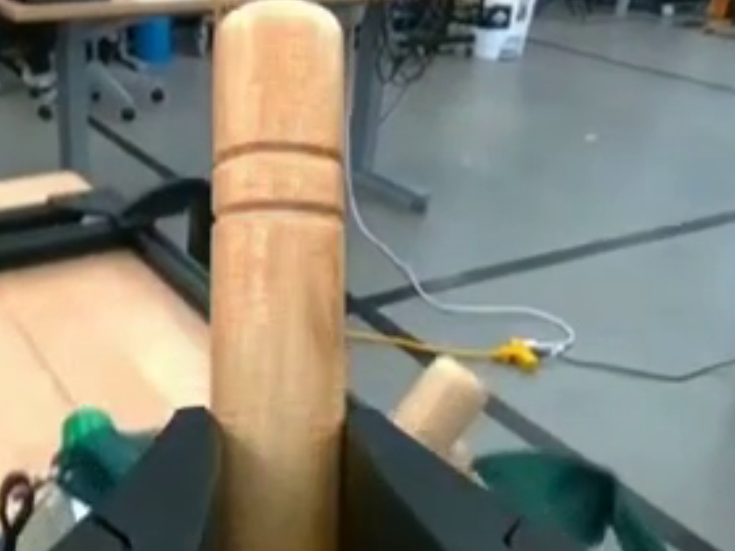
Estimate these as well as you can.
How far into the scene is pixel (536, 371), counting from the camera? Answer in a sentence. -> From the viewpoint of this photo, pixel (536, 371) is 2.26 m away.
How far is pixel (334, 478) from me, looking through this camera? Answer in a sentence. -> In camera coordinates, pixel (334, 478) has a depth of 0.10 m.
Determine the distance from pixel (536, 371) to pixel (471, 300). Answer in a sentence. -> Measured in 3D, the distance from pixel (536, 371) to pixel (471, 300) is 0.38 m.
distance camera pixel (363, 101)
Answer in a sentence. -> Measured from the camera, pixel (363, 101) is 3.10 m away.
